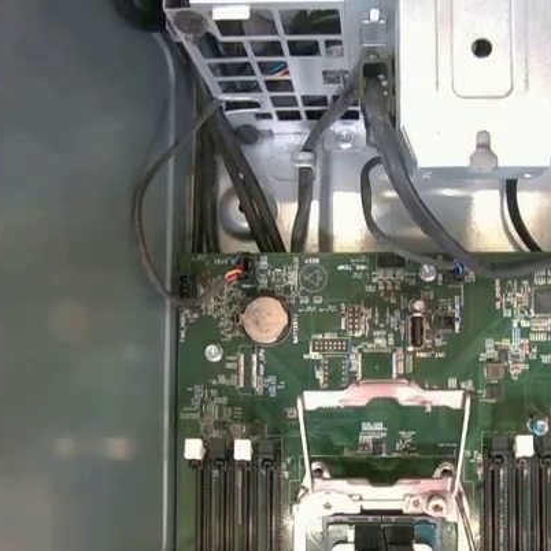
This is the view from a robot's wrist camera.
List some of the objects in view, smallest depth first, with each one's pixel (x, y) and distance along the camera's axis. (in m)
1. black cable: [366, 193], 0.194 m
2. black cable: [215, 287], 0.225 m
3. silver metal bracket: [358, 395], 0.234 m
4. black cable: [518, 225], 0.242 m
5. black cable: [254, 204], 0.253 m
6. black cable: [306, 177], 0.256 m
7. black cable: [206, 210], 0.258 m

